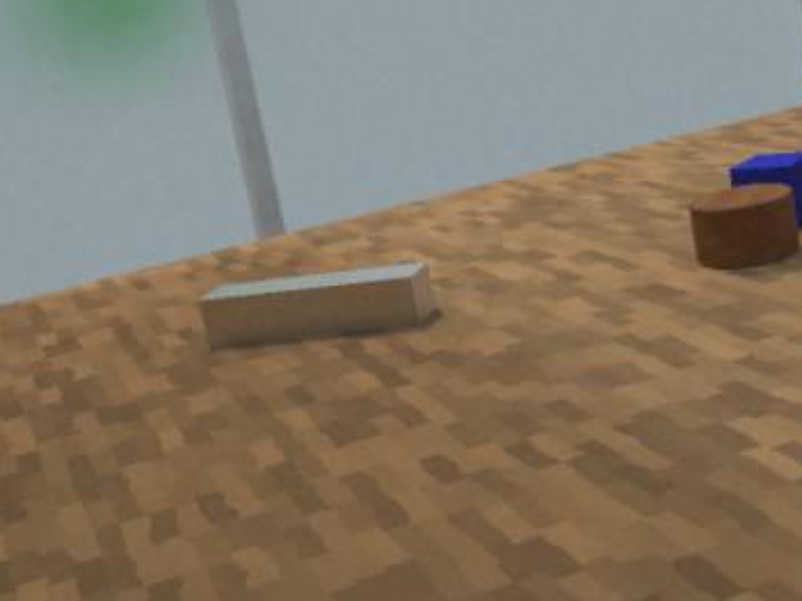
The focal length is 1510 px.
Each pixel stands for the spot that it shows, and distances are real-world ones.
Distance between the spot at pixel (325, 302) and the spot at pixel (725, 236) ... 7.1 inches
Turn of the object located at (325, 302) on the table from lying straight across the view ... 19 degrees
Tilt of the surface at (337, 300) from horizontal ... 90 degrees
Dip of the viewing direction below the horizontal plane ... 14 degrees
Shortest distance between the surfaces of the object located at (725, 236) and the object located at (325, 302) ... 4.8 inches
